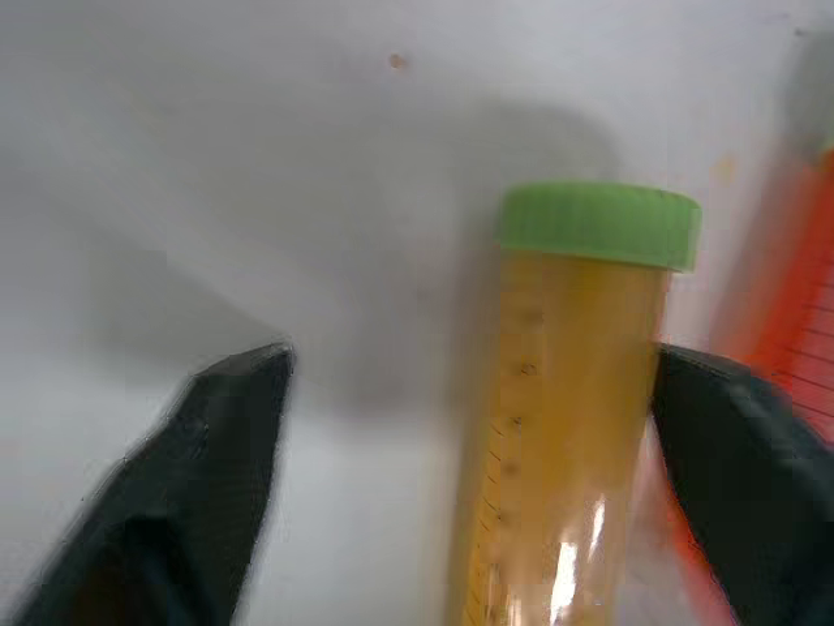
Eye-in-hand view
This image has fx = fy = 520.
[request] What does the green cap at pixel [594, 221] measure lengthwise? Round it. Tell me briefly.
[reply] 0.03 m.
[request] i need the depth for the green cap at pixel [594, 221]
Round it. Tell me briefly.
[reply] Around 0.08 m.
